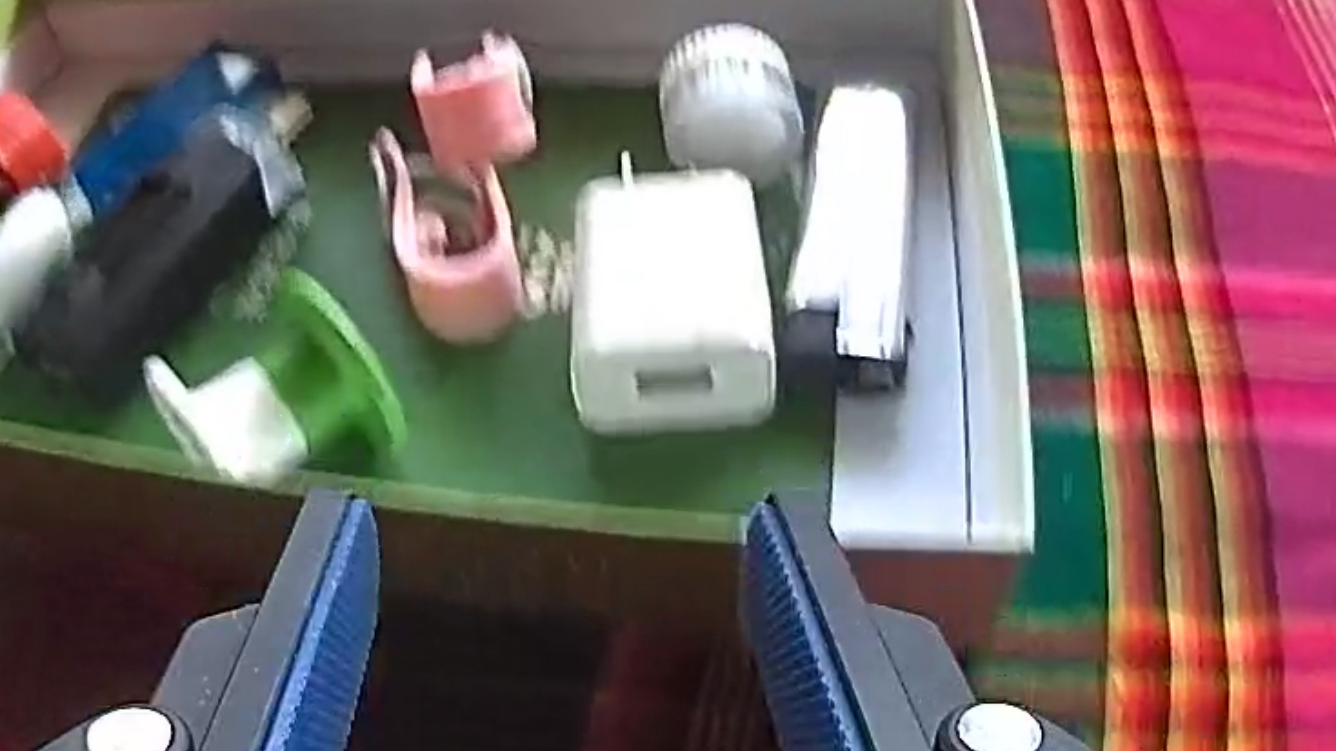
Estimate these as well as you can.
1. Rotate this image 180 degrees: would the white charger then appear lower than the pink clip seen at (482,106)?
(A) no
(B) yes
A
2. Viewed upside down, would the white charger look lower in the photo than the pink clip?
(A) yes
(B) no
B
